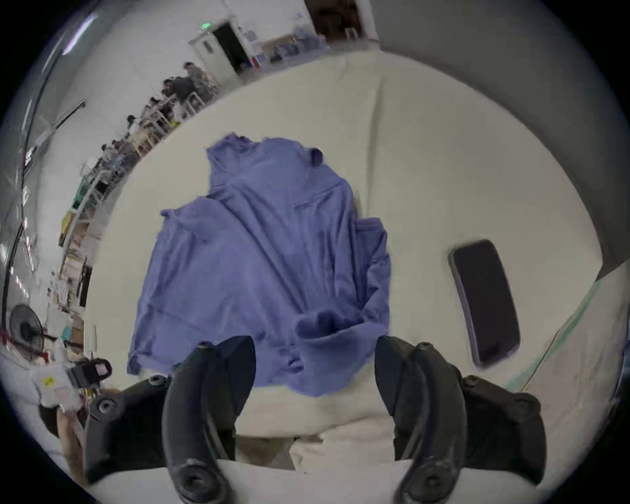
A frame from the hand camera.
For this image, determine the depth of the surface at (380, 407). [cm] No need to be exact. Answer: The camera is 16 cm from the surface at (380, 407).
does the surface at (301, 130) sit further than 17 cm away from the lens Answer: Yes.
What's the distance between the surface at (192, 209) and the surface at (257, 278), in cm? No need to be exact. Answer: It comes to 24 cm.
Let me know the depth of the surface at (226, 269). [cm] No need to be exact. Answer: Estimated at 27 cm.
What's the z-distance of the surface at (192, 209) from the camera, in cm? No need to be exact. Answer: Roughly 34 cm.
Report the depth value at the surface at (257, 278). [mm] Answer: Looks like 246 mm.
